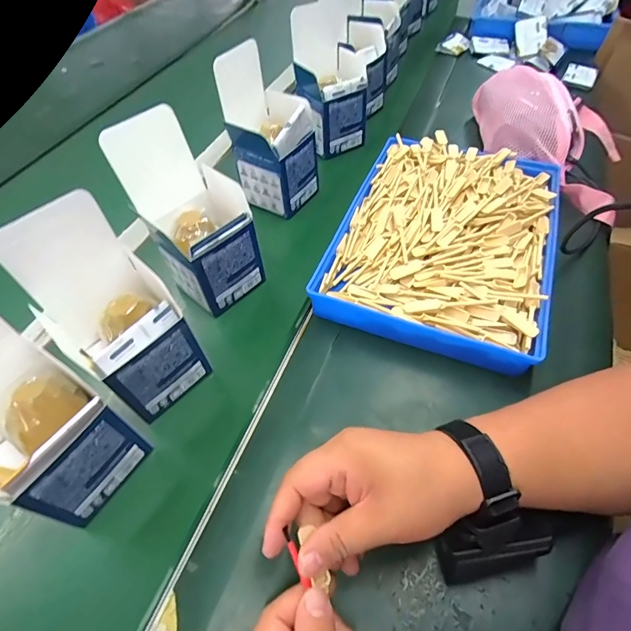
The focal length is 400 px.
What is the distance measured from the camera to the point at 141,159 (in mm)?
389

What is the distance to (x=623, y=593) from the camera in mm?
210

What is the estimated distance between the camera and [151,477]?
36.3 cm

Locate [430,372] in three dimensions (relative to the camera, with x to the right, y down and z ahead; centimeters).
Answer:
(11.4, 5.7, 39.5)

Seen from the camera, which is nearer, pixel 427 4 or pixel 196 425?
pixel 196 425

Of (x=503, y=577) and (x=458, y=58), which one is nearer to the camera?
(x=503, y=577)

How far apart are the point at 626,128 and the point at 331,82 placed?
722mm

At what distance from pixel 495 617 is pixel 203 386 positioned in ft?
0.992

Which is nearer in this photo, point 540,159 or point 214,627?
point 214,627

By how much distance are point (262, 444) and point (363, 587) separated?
136mm

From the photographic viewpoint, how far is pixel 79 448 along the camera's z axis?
0.947 feet

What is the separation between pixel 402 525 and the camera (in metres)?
0.246

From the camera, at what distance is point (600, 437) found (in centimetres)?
26.8

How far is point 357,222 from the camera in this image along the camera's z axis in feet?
1.588

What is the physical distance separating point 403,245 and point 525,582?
0.323 metres

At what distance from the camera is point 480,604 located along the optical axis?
0.286 meters

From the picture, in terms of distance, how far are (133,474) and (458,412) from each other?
0.994 ft

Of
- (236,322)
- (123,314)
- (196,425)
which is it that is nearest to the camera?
(123,314)

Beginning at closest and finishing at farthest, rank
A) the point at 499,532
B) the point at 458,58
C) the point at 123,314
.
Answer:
1. the point at 499,532
2. the point at 123,314
3. the point at 458,58

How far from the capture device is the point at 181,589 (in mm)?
297

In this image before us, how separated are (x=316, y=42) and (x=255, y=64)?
0.532 feet

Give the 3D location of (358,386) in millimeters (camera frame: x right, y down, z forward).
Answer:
(42, 69, 386)

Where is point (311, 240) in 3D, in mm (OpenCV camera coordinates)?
(-7, -116, 614)
